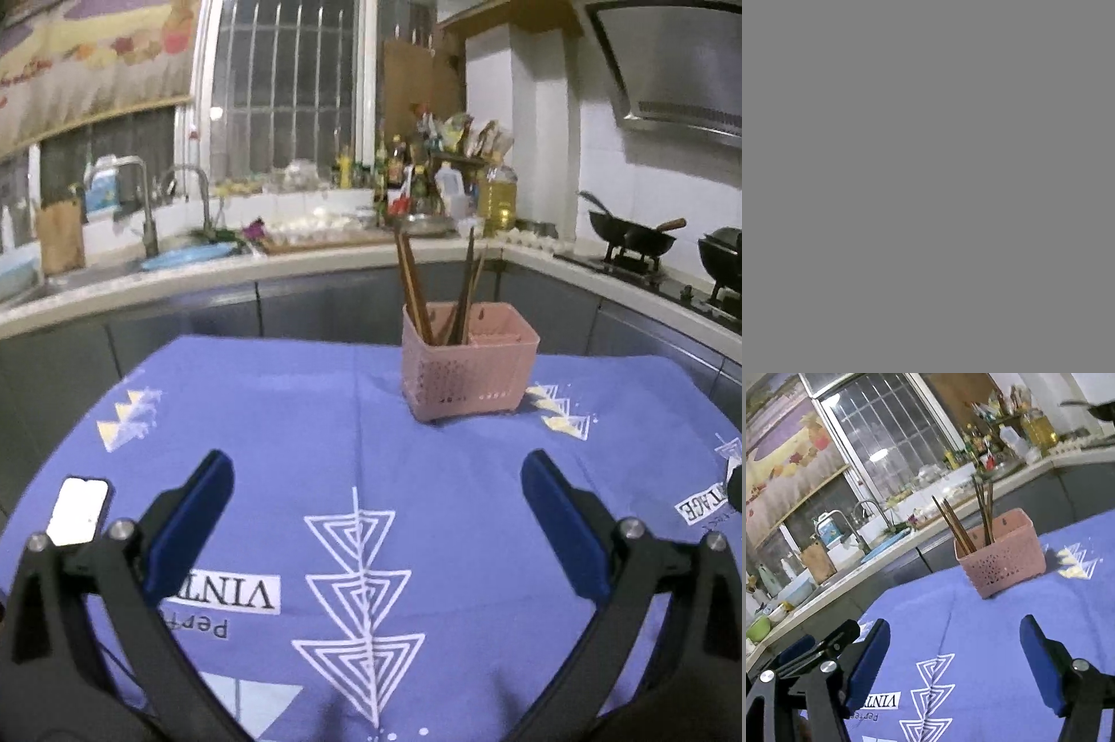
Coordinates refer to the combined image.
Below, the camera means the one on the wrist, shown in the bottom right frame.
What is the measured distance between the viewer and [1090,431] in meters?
0.92

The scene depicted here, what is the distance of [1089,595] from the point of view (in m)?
0.29

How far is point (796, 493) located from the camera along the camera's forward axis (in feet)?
4.63

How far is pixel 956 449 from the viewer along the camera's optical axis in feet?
4.71

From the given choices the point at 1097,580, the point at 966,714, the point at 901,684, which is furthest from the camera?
the point at 901,684

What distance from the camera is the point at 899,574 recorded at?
0.98 m

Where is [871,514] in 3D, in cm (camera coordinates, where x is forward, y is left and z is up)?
(151.9, 41.4, 29.5)

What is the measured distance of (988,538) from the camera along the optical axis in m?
0.47

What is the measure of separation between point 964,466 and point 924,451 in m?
0.39

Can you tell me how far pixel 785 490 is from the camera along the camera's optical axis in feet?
4.58

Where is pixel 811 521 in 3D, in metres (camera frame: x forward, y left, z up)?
(1.502, 0.890, 0.272)

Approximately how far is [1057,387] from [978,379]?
647 mm

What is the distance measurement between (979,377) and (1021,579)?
5.481 feet

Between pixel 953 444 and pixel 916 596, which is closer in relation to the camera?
pixel 916 596

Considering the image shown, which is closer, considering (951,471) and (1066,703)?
(1066,703)

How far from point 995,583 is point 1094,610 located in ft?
0.69

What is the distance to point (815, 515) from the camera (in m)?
1.50
